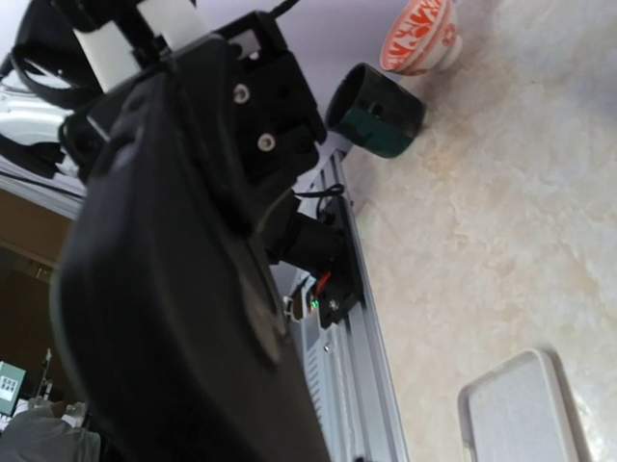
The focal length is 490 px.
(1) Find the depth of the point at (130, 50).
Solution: ~182 mm
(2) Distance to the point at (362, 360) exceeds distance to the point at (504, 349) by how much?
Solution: ~150 mm
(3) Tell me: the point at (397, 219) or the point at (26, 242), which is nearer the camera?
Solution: The point at (397, 219)
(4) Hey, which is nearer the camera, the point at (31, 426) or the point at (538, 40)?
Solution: The point at (538, 40)
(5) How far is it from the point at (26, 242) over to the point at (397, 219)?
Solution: ~1510 mm
